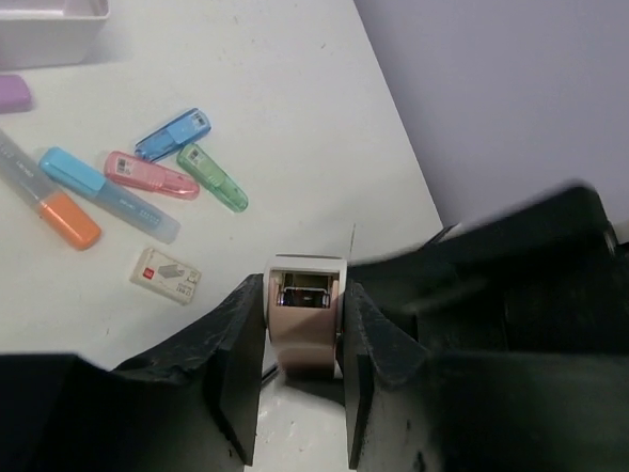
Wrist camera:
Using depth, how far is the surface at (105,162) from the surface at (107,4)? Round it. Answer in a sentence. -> The distance separating the surface at (105,162) and the surface at (107,4) is roughly 5 in.
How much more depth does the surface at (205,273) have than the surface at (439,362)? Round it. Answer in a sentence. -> Along the optical axis, the surface at (205,273) lies beyond the surface at (439,362) by 15 in.
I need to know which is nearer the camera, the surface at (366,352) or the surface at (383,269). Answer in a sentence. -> Of the two, the surface at (366,352) and the surface at (383,269), the one nearest the camera is the surface at (366,352).
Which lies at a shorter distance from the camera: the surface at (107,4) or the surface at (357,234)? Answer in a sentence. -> In the depth comparison of the surface at (107,4) and the surface at (357,234), the closer one is the surface at (107,4).
